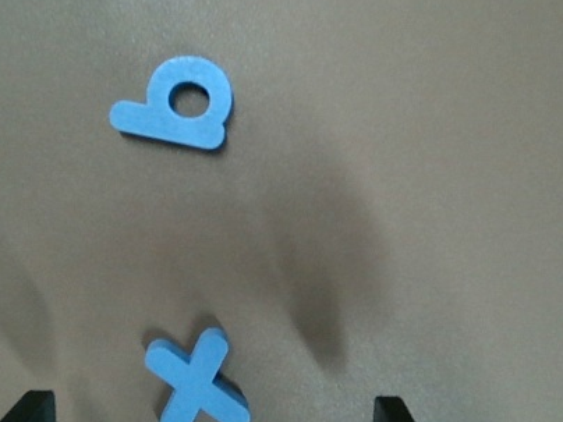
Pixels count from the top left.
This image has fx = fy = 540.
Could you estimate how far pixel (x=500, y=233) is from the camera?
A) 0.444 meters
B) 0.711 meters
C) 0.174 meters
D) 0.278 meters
C)
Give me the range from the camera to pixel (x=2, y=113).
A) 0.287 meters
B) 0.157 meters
B)
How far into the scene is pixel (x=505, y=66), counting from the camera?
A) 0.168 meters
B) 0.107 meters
A)
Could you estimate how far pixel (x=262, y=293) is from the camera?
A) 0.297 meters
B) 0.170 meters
B)
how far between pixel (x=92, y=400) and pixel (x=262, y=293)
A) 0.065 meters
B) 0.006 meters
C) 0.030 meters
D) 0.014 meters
A)
